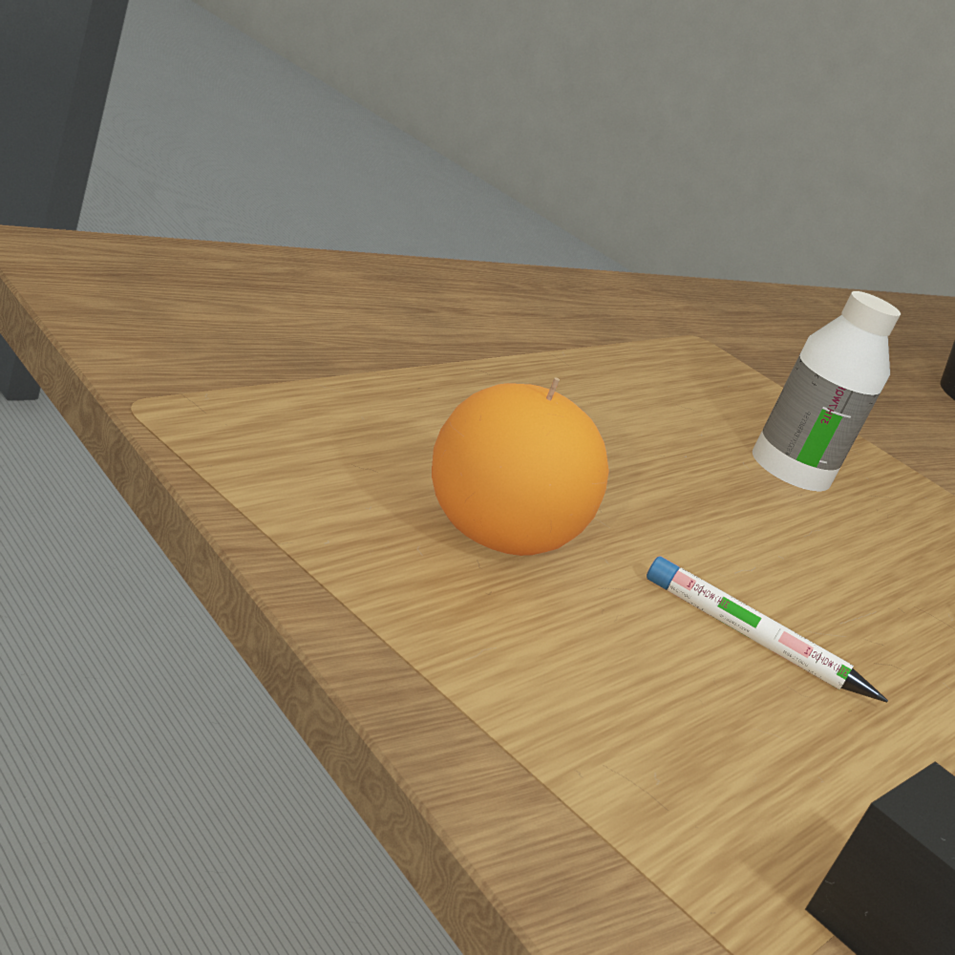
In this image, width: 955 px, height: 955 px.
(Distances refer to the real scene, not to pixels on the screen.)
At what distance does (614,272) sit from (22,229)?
474 mm

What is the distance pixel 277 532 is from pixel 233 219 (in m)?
2.42

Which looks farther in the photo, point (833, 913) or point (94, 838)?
point (94, 838)

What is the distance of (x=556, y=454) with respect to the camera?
595mm

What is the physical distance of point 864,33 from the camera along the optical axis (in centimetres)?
308.7

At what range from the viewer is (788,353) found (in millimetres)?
1051

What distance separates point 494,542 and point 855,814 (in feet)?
0.61

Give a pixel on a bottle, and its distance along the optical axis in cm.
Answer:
[829, 395], 80.1 cm

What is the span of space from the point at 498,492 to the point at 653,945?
20.9 centimetres

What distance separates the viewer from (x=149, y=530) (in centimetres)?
60.3

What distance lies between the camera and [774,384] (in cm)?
97.5

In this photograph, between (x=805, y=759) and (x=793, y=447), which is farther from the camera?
(x=793, y=447)

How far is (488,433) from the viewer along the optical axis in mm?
597

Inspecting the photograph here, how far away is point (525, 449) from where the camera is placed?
1.944 ft

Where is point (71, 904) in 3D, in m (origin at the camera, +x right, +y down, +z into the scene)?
(-0.364, 0.383, 1.252)

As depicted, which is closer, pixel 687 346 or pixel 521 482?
pixel 521 482

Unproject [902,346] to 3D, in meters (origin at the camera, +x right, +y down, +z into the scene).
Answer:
(0.360, -0.111, 1.181)

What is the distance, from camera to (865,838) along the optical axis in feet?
1.55
